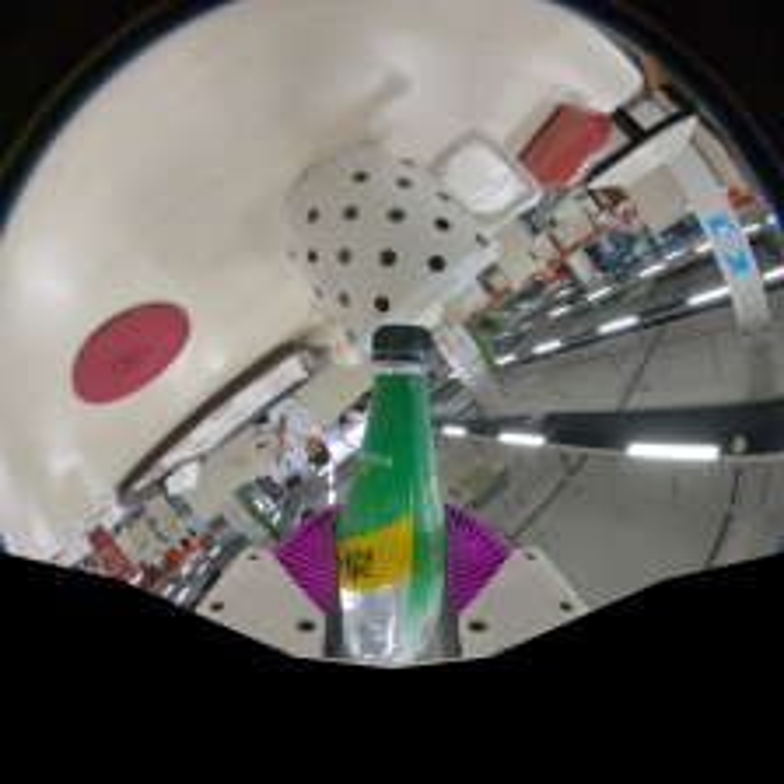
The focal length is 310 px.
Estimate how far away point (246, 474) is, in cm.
71.1
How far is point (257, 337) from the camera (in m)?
0.262
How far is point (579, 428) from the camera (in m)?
3.361
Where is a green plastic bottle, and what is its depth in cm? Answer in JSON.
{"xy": [390, 533], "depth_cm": 10.0}
